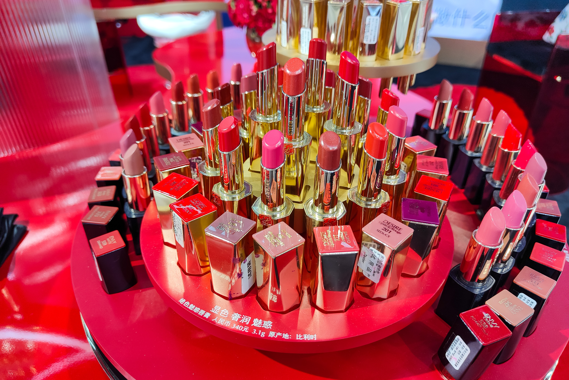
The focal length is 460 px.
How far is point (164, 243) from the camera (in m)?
0.276
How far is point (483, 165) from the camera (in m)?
0.334
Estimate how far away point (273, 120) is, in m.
0.276
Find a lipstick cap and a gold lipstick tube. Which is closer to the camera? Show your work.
Lipstick cap: at (279, 267), depth ≈ 21.9 cm
Gold lipstick tube: at (295, 146), depth ≈ 25.5 cm
Comparison: 21.9 < 25.5
Closer to the camera: lipstick cap
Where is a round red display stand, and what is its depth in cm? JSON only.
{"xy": [295, 321], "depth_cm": 23.2}
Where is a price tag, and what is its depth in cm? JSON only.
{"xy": [247, 273], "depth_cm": 23.8}
